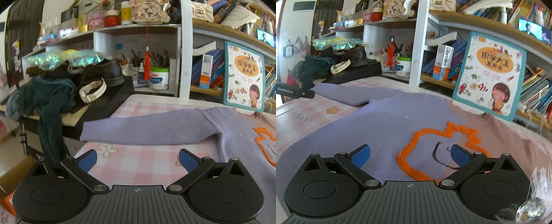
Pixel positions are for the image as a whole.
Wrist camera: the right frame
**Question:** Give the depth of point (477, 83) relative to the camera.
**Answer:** Approximately 39.7 cm

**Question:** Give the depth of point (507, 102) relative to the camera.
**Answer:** Approximately 35.1 cm

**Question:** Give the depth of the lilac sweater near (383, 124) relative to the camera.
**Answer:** Approximately 24.2 cm

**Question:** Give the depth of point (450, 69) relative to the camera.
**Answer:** Approximately 50.1 cm

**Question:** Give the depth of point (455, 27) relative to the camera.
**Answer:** Approximately 48.3 cm

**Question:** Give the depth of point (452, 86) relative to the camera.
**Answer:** Approximately 46.2 cm

